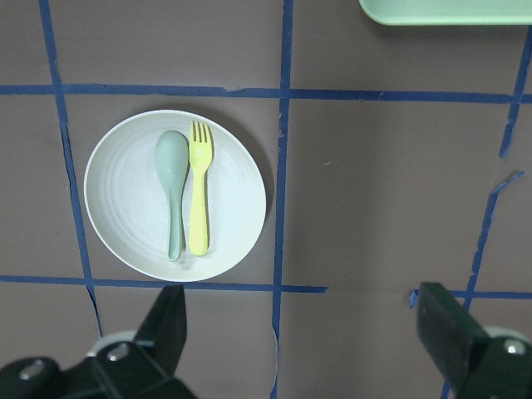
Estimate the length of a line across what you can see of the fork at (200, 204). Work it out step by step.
Physical span: about 15.3 cm
Edge pixels: (200, 255), (201, 122)
Apparent span = sqrt((201 - 200)^2 + (255 - 122)^2) = 133 px
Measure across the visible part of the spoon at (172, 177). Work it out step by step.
Physical span: about 14.8 cm
Edge pixels: (172, 130), (172, 260)
Apparent span = 260 - 130 = 130 px
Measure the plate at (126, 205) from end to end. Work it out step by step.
Physical span: about 19.6 cm
Edge pixels: (91, 154), (258, 237)
Apparent span = sqrt((258 - 91)^2 + (237 - 154)^2) = 186 px
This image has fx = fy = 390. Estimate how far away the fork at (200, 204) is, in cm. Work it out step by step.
Distance from the camera = focal length * physical span / apparent span = 390 * 15.3 / 133 = 44.9 cm
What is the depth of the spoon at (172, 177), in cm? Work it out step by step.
Distance from the camera = focal length * physical span / apparent span = 390 * 14.8 / 130 = 44.4 cm
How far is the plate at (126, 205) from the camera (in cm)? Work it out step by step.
Distance from the camera = focal length * physical span / apparent span = 390 * 19.6 / 186 = 41.1 cm
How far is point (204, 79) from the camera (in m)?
0.398
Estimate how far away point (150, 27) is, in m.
0.382
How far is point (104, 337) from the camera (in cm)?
51.6
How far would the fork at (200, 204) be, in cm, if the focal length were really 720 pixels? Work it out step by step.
Distance from the camera = focal length * physical span / apparent span = 720 * 15.3 / 133 = 82.8 cm
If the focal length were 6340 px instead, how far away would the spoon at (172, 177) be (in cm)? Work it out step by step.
Distance from the camera = focal length * physical span / apparent span = 6340 * 14.8 / 130 = 721.8 cm
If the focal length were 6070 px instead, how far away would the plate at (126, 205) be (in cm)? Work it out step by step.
Distance from the camera = focal length * physical span / apparent span = 6070 * 19.6 / 186 = 639.6 cm
